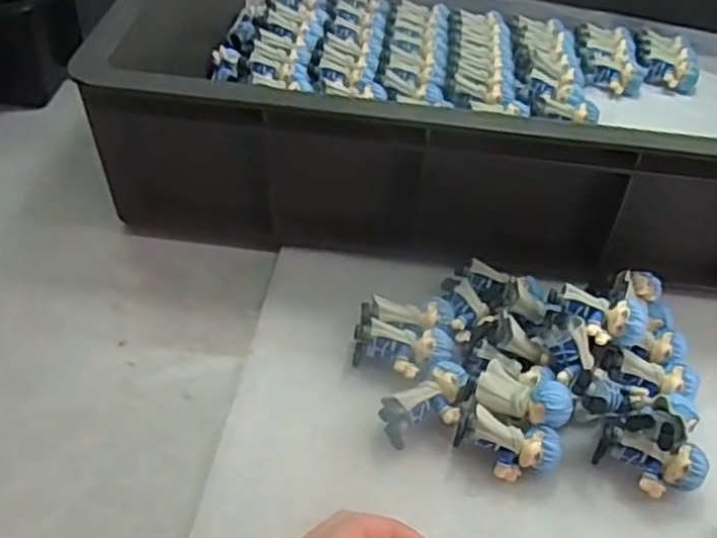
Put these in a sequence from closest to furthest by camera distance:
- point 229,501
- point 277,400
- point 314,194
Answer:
point 229,501 < point 277,400 < point 314,194

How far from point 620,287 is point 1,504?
0.39 metres

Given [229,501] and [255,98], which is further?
[255,98]

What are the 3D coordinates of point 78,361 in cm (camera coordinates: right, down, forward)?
(-17.5, 6.2, 45.6)

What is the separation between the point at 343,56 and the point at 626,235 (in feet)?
1.10

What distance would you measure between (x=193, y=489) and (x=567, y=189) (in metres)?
0.32

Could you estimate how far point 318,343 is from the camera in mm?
471

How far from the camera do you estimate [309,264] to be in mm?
527

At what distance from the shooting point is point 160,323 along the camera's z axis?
0.49 metres

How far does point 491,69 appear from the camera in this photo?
68.1cm

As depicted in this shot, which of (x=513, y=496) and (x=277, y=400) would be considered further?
(x=277, y=400)

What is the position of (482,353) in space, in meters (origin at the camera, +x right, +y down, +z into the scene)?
(0.079, 0.055, 0.431)

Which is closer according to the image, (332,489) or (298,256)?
(332,489)

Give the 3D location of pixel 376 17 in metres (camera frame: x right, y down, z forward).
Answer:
(0.023, -0.248, 0.764)

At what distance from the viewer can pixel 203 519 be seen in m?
0.37

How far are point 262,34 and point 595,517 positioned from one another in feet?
1.79

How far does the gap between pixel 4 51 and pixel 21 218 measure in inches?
6.02

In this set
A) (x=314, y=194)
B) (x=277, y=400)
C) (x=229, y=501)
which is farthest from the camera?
(x=314, y=194)

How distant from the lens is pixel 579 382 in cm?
39.5

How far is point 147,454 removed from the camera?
40.7cm

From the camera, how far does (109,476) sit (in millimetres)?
396

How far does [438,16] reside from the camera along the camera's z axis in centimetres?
77.1

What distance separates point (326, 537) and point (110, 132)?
0.32m
